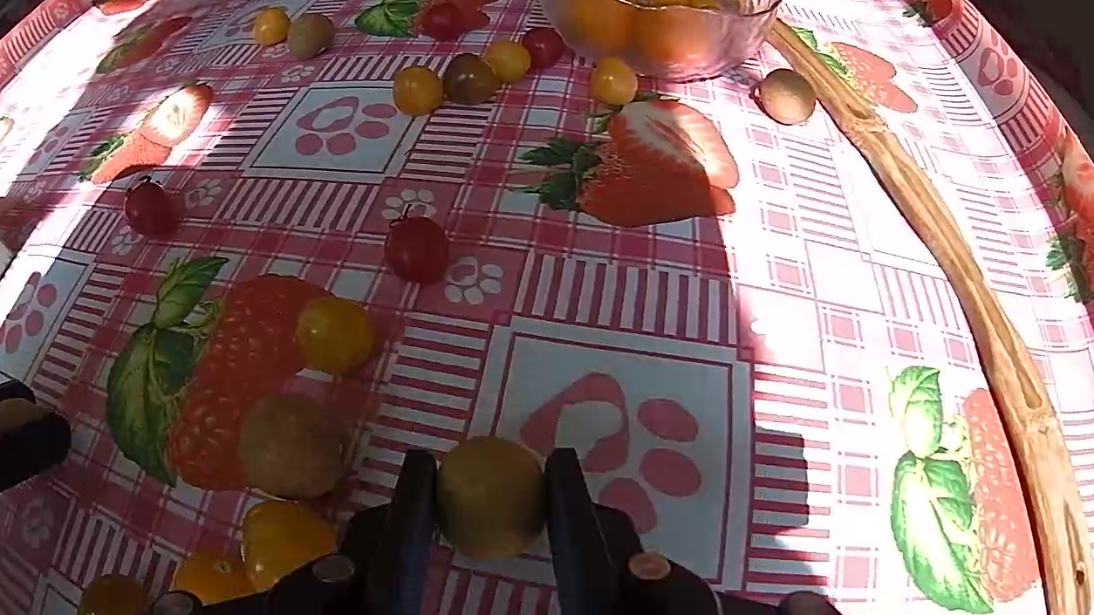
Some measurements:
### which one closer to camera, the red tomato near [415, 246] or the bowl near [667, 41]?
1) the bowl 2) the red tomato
2

